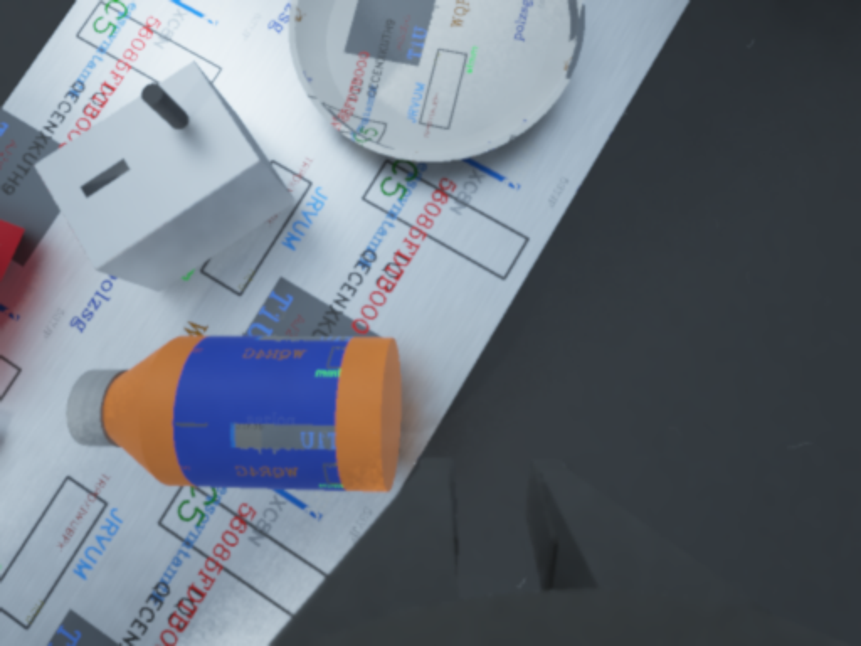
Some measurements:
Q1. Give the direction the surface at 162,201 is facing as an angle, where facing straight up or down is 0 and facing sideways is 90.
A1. 0 deg

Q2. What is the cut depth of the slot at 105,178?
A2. 0.7 cm

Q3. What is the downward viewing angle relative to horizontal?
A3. 82 deg

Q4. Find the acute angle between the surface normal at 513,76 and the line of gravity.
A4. 0 deg

